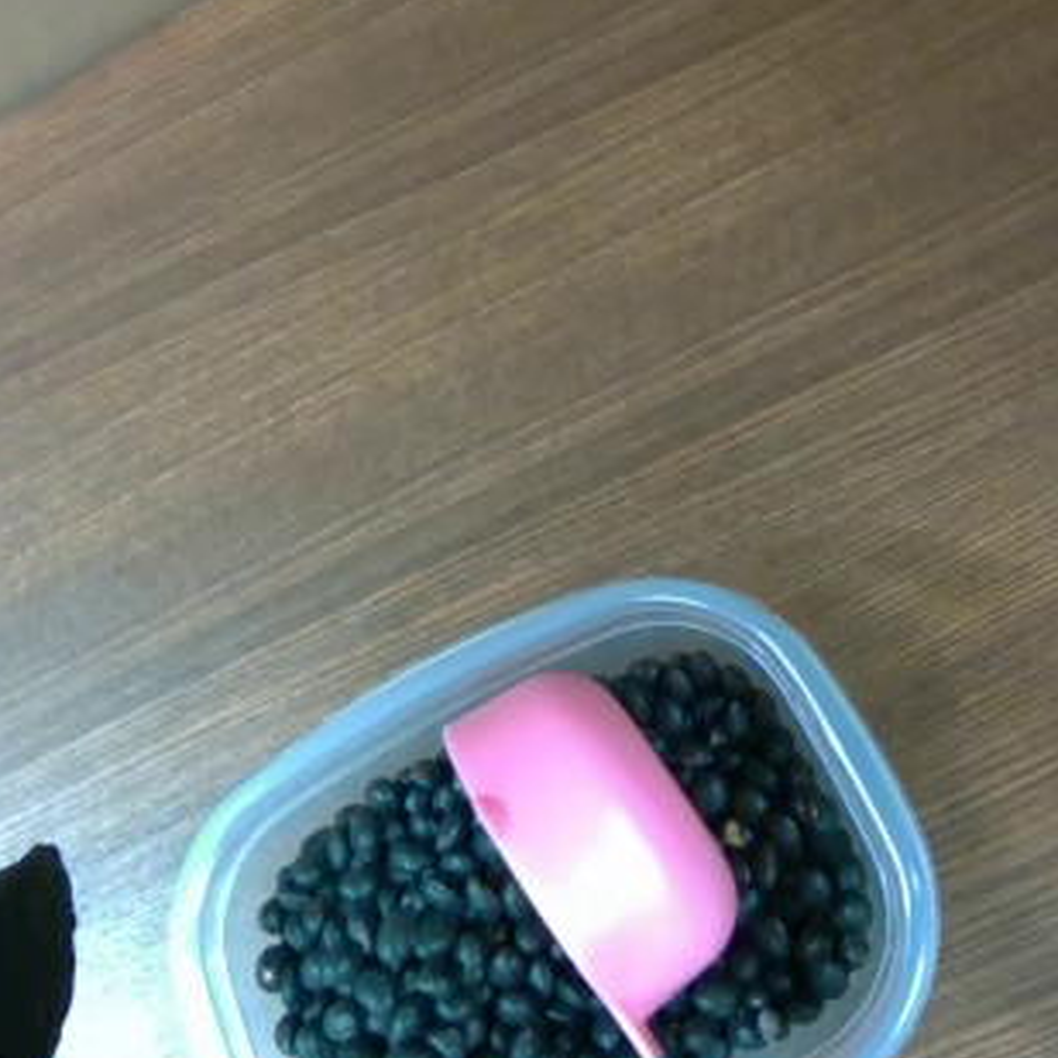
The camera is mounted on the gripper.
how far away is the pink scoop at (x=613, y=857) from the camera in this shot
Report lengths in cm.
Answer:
21.5 centimetres.
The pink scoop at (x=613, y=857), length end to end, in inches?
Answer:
2.7 inches.
